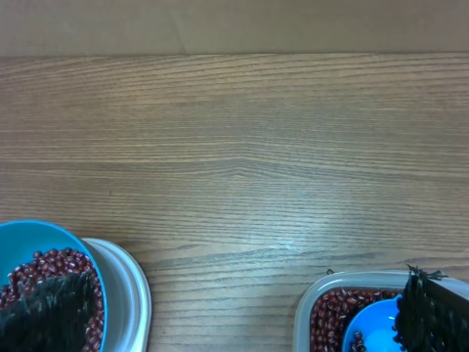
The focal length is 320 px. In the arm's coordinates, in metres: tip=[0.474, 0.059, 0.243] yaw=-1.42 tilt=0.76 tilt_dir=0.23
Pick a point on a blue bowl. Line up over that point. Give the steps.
Blue bowl: at (0, 248)
Going straight down, the gripper lands at: (268, 284)
Error right in the image ≈ -0.241 m
Error up in the image ≈ 0.029 m
Image right, in the arm's axes = (cos(yaw), sin(yaw)) = (cos(-1.42), sin(-1.42)) = (0.150, -0.989)
Image up, in the arm's axes = (-sin(yaw), cos(yaw)) = (0.989, 0.150)
Move = error right × image right + error up × image up = -0.241 × (0.150, -0.989) + 0.029 × (0.989, 0.150) = (-0.007, 0.243) m
Goal = tip + move = (0.474, 0.059) + (-0.007, 0.243) = (0.467, 0.302) m
Distance to move = √((-0.007)² + 0.243²) = 0.243 m
Lined up to begin with (within 0.02 m)? 0.243 ≥ 0.02, so no
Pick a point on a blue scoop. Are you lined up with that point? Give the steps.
Blue scoop: at (373, 322)
Going straight down, the gripper lands at: (268, 284)
Error right in the image ≈ 0.088 m
Error up in the image ≈ -0.029 m
Image right, in the arm's axes = (cos(yaw), sin(yaw)) = (cos(-1.42), sin(-1.42)) = (0.150, -0.989)
Image up, in the arm's axes = (-sin(yaw), cos(yaw)) = (0.989, 0.150)
Move = error right × image right + error up × image up = 0.088 × (0.150, -0.989) + (-0.029) × (0.989, 0.150) = (-0.015, -0.091) m
Goal = tip + move = (0.474, 0.059) + (-0.015, -0.091) = (0.459, -0.032) m
Distance to move = √((-0.015)² + (-0.091)²) = 0.092 m
Lined up (within 0.02 m)? 0.092 ≥ 0.02, so no
